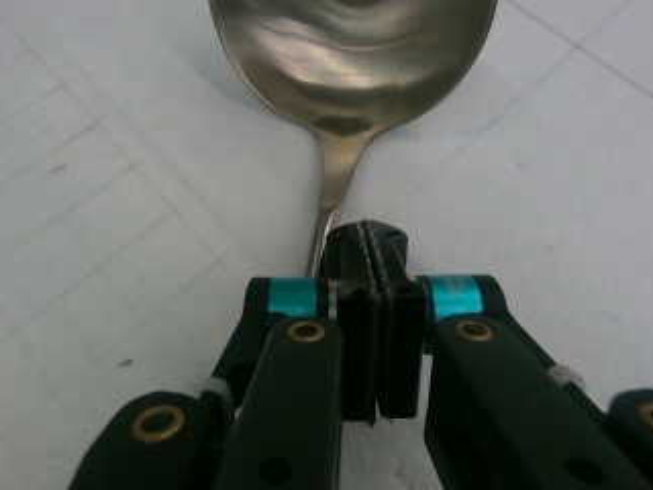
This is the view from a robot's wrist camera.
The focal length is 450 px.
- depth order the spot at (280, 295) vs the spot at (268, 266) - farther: The spot at (268, 266)
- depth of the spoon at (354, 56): 108 mm
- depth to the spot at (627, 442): 53 mm
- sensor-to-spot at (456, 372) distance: 61 mm
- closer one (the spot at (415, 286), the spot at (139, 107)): The spot at (415, 286)
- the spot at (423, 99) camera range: 110 mm
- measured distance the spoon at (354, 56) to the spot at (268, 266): 56 mm
